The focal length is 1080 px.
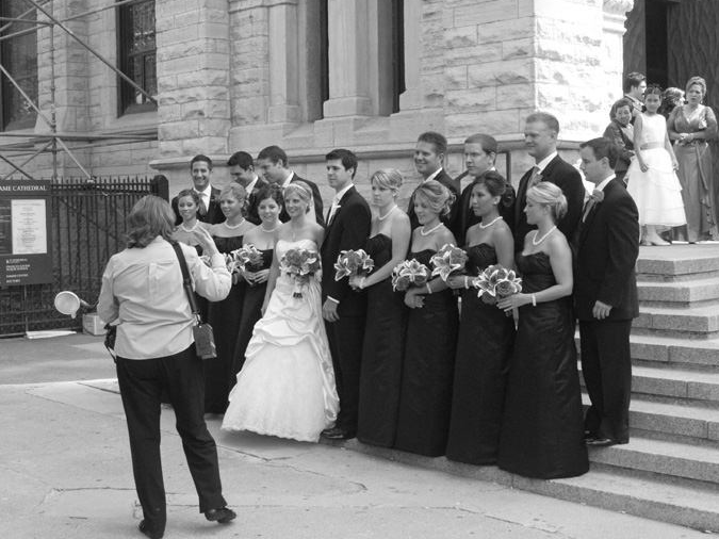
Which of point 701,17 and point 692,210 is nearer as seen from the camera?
point 692,210

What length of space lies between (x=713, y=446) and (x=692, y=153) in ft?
20.5

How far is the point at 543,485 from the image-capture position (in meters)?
7.05

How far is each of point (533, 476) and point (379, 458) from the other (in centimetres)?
144

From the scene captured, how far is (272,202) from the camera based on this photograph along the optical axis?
9.06 meters

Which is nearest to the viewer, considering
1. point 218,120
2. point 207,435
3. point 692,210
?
point 207,435

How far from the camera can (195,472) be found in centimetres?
636

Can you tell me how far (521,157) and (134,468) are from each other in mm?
5740

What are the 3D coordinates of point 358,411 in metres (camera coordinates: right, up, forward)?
(-0.01, -1.10, 8.37)

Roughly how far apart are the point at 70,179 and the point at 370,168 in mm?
5780

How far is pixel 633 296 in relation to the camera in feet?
23.4

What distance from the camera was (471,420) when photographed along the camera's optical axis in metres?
7.47

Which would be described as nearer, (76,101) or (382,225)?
(382,225)

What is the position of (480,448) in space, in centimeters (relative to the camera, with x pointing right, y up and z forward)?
(83, -123, 742)

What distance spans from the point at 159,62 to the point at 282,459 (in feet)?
28.2

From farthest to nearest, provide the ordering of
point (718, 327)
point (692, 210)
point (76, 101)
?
point (76, 101)
point (692, 210)
point (718, 327)

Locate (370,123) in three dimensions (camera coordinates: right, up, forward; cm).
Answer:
(13, 178, 1320)

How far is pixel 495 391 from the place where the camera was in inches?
293

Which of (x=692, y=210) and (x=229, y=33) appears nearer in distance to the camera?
(x=692, y=210)

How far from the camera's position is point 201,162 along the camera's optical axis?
10720mm

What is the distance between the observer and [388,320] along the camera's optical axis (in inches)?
319

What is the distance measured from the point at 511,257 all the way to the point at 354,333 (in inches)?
60.7

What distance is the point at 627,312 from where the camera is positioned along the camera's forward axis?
7115 mm
